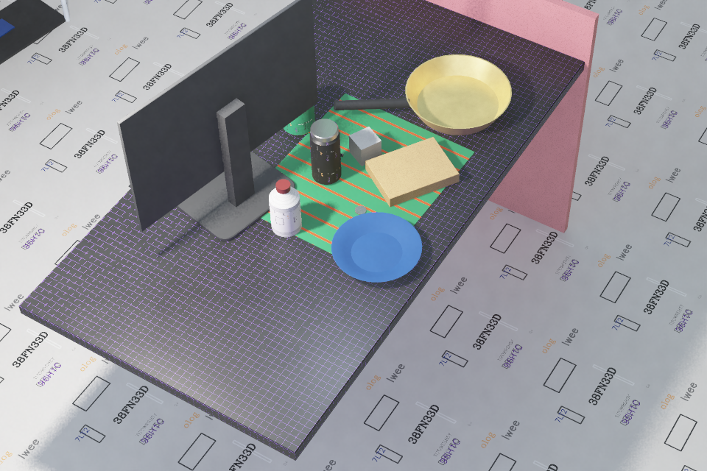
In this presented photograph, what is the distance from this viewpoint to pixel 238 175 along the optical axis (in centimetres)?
296.8

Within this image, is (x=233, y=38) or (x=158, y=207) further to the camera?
(x=233, y=38)

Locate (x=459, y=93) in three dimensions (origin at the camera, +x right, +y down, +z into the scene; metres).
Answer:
(0.244, -0.325, 3.245)

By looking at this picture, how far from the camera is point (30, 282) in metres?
3.711

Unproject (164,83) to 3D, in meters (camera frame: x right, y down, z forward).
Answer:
(-0.558, -0.449, 4.183)

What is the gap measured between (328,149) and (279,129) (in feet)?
0.420

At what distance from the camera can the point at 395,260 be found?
2.934 metres

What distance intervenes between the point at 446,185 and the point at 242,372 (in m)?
0.635

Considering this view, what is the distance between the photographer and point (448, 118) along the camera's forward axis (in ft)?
10.481

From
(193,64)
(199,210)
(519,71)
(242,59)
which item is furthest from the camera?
(193,64)

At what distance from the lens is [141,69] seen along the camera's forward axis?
13.855ft

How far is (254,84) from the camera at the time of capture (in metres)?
2.880

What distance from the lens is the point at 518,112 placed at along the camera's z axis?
3.208 metres

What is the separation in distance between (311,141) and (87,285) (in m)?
0.554

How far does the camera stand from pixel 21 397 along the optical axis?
11.418 feet

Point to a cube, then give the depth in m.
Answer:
(364, 145), 3.079 m

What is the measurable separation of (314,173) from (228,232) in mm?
232

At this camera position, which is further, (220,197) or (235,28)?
(235,28)

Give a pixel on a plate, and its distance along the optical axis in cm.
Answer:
(376, 246), 295.7 cm
